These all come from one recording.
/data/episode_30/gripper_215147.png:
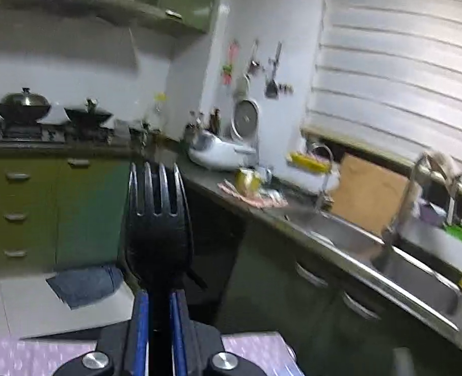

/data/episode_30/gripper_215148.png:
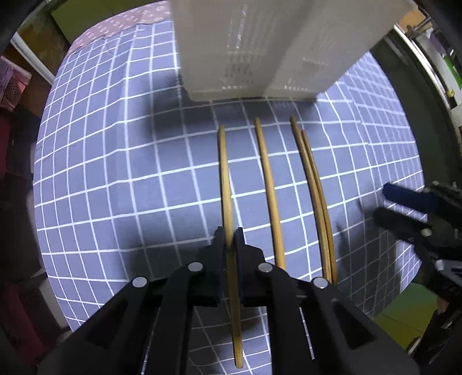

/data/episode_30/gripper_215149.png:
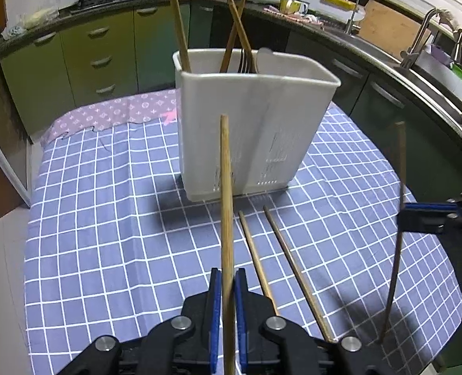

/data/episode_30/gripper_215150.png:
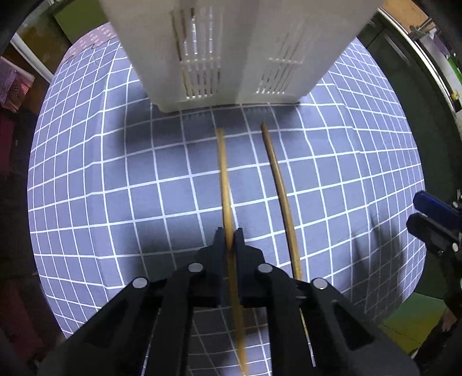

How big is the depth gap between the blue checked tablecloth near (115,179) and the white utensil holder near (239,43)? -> 0.06 metres.
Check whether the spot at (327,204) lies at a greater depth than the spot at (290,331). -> Yes.
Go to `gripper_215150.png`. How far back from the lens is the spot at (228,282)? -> 0.12 metres.
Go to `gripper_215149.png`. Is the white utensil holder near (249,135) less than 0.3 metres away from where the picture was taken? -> Yes.
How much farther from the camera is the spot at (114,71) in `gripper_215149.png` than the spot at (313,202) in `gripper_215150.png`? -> 1.25 metres.
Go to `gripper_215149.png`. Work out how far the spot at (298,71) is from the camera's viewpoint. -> 0.23 metres.
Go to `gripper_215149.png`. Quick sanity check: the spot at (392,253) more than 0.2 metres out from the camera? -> Yes.
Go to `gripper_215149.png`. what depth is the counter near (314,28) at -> 0.81 metres.
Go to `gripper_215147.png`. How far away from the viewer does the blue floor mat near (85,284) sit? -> 1.61 metres.
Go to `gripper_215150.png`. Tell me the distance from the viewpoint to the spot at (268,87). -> 0.11 metres.
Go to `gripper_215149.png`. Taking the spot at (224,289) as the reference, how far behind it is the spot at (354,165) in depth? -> 0.26 metres.
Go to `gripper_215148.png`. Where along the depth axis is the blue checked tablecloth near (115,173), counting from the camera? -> 0.13 metres.
